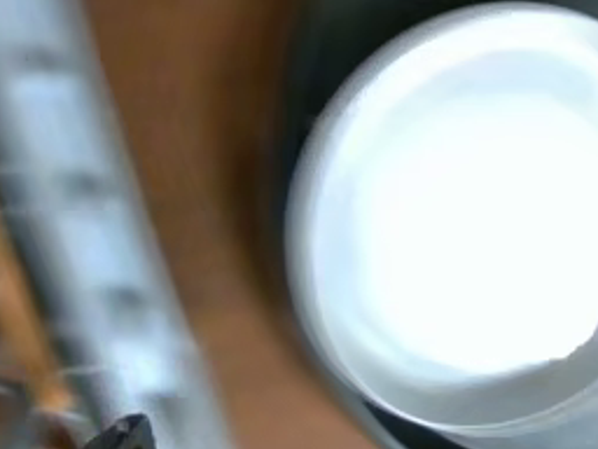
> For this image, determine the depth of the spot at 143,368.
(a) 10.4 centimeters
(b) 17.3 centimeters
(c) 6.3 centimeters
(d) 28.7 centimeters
d
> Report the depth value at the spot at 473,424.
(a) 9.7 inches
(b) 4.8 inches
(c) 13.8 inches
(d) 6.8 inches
c
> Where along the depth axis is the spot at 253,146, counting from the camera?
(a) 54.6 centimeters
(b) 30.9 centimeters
b
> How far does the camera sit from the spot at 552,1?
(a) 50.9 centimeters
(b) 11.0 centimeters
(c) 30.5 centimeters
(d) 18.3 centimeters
c
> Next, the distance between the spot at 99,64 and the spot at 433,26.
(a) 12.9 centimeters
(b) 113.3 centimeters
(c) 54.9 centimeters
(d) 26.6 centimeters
a
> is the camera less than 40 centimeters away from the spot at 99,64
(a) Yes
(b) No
a
